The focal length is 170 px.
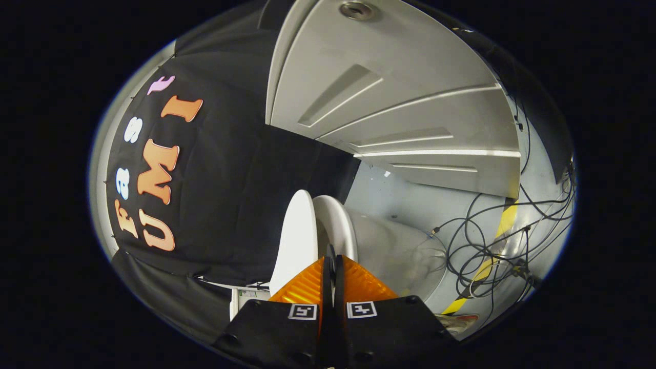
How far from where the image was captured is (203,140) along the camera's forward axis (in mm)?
609

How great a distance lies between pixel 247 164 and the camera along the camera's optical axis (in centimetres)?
75.8

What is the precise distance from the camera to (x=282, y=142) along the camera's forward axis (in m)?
0.807

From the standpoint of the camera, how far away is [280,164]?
32.98 inches

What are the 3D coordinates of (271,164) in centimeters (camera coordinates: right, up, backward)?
(-32.1, 13.8, -81.5)

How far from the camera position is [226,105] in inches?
23.94

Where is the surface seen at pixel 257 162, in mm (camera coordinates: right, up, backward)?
(-389, 148, -777)

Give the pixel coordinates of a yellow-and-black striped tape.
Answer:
(505,220)

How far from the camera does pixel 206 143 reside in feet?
2.037

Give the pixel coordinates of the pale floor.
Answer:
(400,200)

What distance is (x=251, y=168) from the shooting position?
0.772 meters

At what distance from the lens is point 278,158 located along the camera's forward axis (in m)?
0.823
